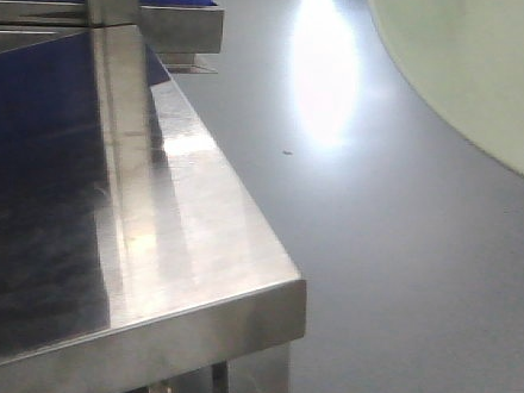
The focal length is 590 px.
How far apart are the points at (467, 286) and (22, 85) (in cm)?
112.9
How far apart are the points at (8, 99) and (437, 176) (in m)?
1.461
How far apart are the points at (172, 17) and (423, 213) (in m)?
1.130
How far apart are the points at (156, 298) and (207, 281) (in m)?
0.027
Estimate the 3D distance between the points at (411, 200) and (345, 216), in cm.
21.4
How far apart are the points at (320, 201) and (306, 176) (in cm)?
14.5
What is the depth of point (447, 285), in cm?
144.2
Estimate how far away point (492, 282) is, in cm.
143.0
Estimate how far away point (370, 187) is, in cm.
188.4
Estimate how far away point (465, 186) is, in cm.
190.6
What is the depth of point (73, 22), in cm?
79.2
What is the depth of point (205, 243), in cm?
32.8
